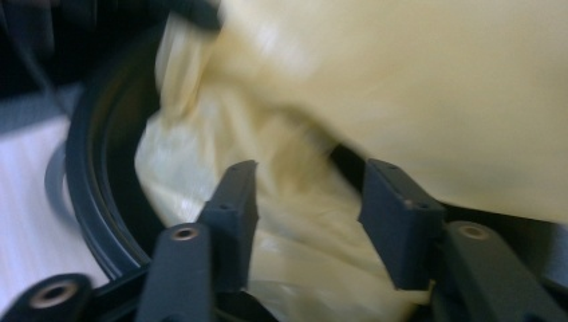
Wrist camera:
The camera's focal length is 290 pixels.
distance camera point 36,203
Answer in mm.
roughly 389 millimetres
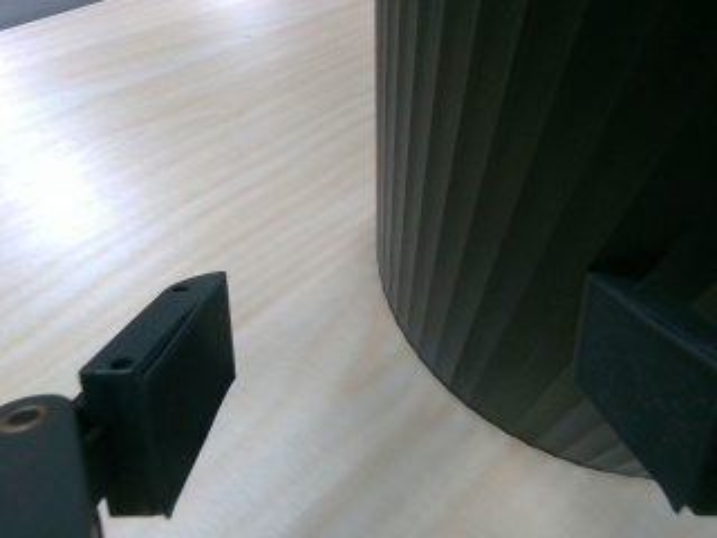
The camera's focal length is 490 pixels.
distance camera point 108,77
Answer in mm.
roughly 305 millimetres
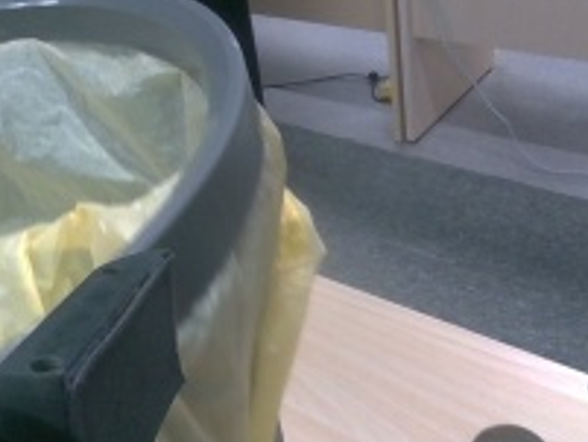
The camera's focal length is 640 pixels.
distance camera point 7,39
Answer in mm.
roughly 279 millimetres
